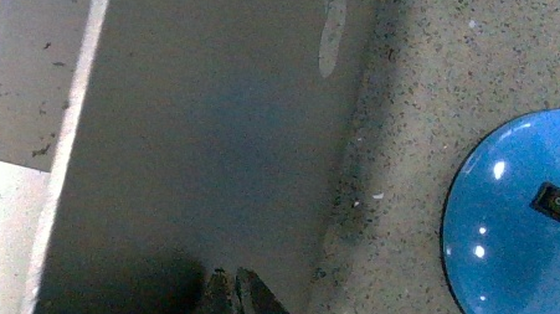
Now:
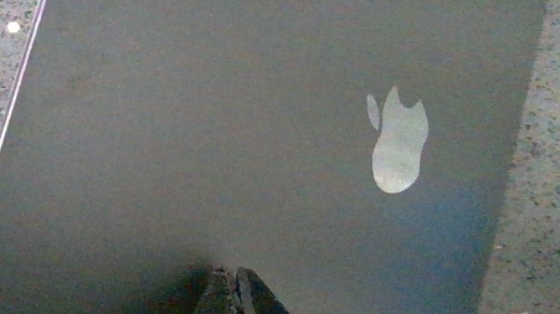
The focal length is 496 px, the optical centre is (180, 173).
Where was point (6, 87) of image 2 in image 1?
out of view
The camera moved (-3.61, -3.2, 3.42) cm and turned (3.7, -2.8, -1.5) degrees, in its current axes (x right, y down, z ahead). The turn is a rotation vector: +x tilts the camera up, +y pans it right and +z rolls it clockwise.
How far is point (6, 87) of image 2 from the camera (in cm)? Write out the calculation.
Same point in image 1: out of view, so can't triangulate
Depth ≈ 21.5 cm
